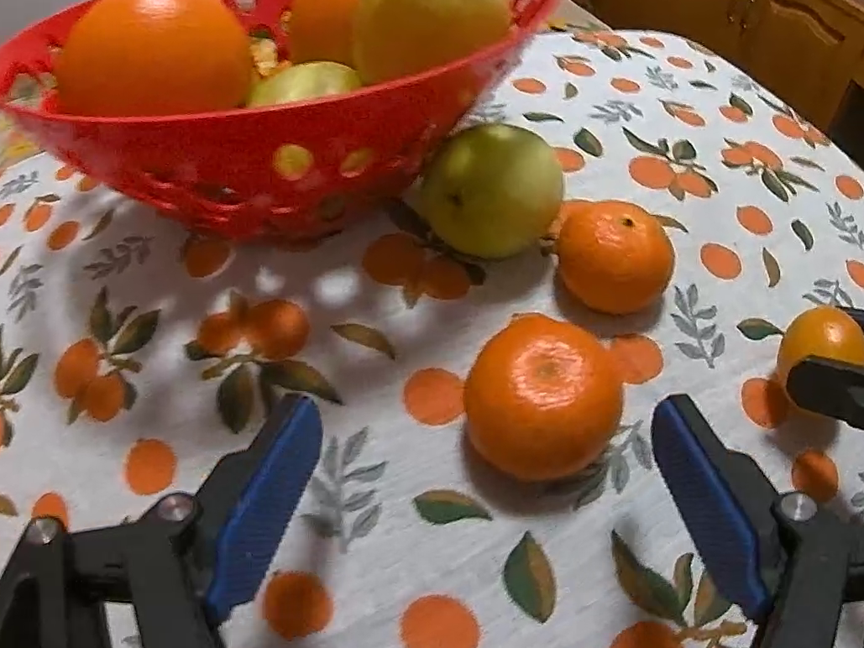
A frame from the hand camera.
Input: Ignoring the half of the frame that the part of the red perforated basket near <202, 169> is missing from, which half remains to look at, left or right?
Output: left
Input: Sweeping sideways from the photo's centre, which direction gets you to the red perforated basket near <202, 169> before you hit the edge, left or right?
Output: left
